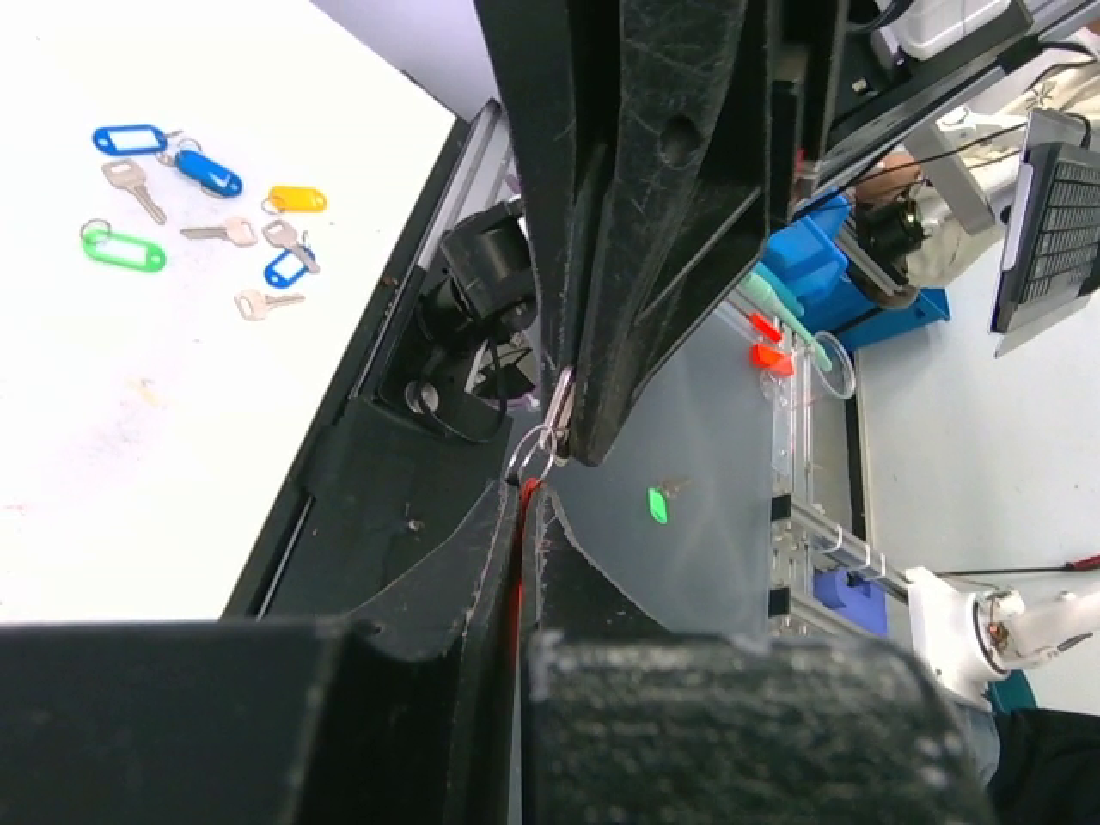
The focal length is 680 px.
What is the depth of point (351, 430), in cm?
51.5
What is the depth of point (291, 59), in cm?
59.7
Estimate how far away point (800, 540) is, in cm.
82.2
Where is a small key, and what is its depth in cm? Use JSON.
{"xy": [124, 172], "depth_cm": 47.3}
